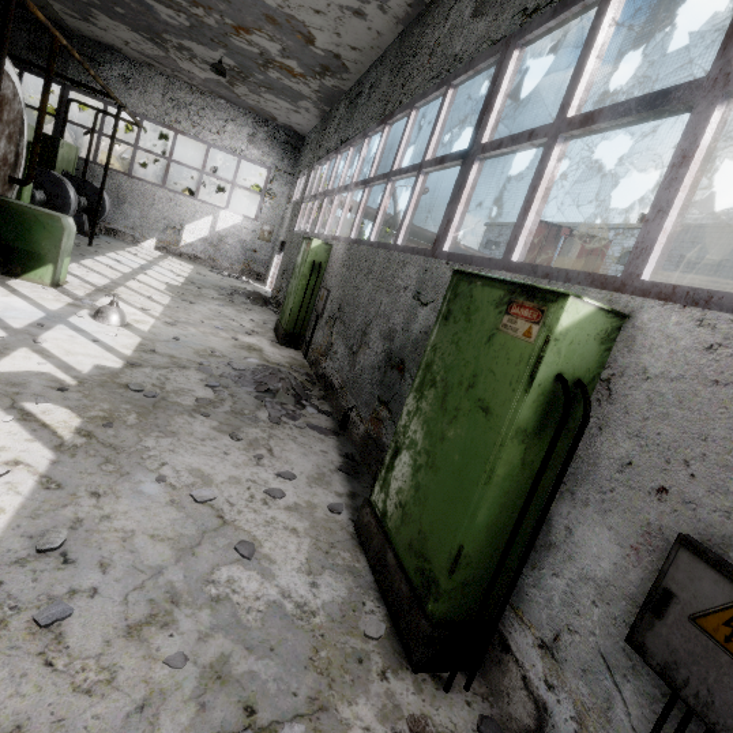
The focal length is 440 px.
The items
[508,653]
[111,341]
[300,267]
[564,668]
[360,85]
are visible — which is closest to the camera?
[564,668]

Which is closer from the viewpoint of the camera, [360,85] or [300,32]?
[300,32]

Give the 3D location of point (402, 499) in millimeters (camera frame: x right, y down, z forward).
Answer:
(286, 1027, 3416)

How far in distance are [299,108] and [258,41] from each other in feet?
14.8

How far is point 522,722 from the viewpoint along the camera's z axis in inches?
100

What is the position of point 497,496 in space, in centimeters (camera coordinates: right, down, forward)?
(78, 77, 259)

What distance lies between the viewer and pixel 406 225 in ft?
20.2

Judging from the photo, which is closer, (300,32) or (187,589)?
(187,589)

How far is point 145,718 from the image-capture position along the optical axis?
2092 millimetres

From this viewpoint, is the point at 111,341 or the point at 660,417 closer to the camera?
the point at 660,417

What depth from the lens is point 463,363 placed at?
3062 millimetres

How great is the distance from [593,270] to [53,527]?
15945 mm

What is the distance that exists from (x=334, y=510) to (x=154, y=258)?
15.7 meters

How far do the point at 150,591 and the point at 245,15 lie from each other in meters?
12.3

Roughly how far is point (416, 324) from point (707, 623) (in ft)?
11.8

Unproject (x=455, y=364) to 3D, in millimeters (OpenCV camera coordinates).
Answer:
(654, -18, 3153)

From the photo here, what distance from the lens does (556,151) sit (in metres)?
3.47

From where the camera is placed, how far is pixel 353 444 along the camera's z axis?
5.83m

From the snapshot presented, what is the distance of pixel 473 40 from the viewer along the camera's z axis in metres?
5.28

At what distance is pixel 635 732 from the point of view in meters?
1.99

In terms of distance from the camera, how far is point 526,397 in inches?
95.6

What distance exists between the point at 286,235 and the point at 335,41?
7990 millimetres

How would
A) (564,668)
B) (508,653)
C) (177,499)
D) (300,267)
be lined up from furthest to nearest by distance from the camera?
(300,267) → (177,499) → (508,653) → (564,668)
